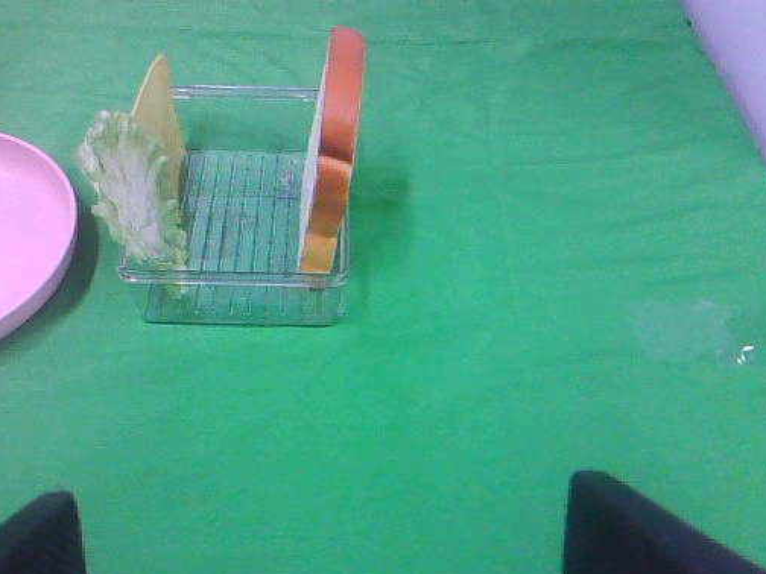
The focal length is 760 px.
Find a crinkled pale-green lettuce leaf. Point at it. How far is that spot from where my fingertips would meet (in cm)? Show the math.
Where the fingertips would meet: pixel (314, 533), depth ≈ 12.0 cm
Crinkled pale-green lettuce leaf: pixel (122, 160), depth ≈ 42.6 cm
Ahead = object depth - fingertip depth = 42.6 - 12.0 = 30.6 cm
Right of the fingertips ≈ -10.7 cm
Down from the fingertips ≈ -13.0 cm
Distance = √(ahead² + right² + down²) = √(30.6² + (-10.7)² + (-13.0)²) = 34.9 cm
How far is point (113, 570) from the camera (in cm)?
36.2
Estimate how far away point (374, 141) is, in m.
0.586
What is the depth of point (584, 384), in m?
0.436
